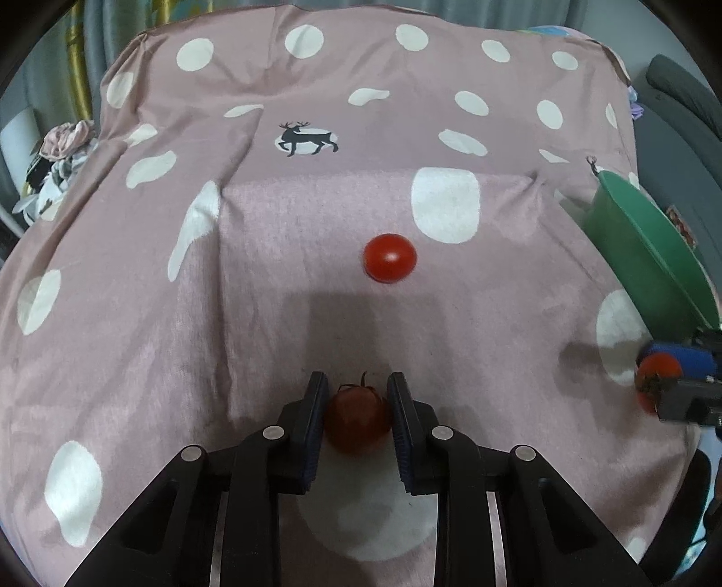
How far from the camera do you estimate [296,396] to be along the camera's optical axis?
12.2cm

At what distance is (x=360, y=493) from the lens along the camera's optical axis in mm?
101

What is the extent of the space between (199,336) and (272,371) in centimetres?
3.9

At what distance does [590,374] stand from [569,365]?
2.0 centimetres

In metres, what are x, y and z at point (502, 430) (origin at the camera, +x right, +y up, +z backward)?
(0.073, -0.062, -0.119)

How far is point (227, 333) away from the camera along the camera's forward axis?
124 millimetres

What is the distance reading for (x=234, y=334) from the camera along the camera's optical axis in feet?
0.413

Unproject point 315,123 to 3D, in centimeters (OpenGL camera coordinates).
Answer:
(-5.5, 23.1, -28.9)

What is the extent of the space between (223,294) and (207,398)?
0.193 feet

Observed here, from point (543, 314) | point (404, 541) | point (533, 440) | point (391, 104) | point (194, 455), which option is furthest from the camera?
point (391, 104)

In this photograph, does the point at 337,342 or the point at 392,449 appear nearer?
the point at 392,449

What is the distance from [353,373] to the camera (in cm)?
13.3

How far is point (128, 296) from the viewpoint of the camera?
14.0 centimetres

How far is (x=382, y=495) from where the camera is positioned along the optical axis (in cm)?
10.1

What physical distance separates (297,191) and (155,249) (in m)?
0.116

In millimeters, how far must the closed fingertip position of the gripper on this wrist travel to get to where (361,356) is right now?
13

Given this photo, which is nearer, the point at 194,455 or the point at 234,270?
the point at 194,455

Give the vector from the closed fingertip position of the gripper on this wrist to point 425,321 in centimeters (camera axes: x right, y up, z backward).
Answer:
(3.8, 2.8, -2.2)

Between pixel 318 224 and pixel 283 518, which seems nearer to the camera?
pixel 283 518

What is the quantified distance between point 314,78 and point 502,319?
0.469 meters

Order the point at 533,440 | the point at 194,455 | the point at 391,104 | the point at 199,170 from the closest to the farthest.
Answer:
the point at 194,455 → the point at 533,440 → the point at 199,170 → the point at 391,104

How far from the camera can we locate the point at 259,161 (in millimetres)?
220

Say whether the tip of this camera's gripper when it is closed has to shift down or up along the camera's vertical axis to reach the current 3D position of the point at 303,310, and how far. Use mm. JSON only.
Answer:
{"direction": "up", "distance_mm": 34}

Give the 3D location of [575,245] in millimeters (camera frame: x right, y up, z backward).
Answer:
(176, 51, -172)

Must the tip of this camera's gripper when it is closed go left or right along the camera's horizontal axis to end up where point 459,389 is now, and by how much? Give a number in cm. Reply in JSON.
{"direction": "right", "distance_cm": 5.2}

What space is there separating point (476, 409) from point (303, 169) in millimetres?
224

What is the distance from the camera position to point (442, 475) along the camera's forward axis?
64mm
